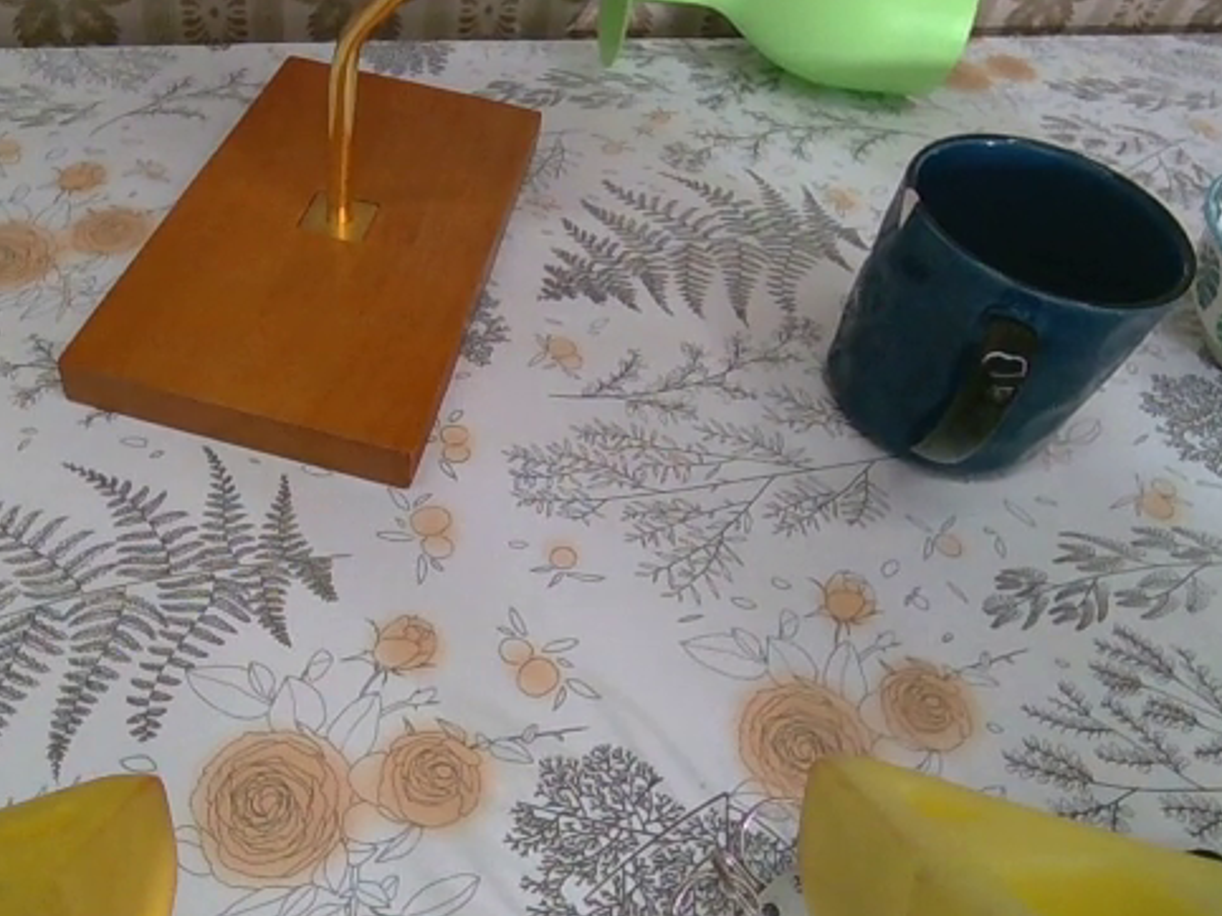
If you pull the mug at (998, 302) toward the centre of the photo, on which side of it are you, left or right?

left

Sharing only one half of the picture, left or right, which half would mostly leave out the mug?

left

